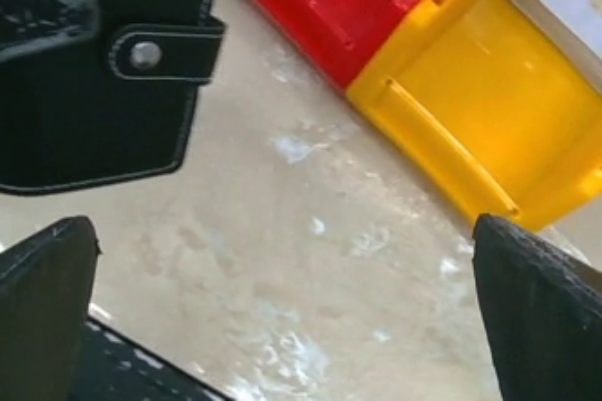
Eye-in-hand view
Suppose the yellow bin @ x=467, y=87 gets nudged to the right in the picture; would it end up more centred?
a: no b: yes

a

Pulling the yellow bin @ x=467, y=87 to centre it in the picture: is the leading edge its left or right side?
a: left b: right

a

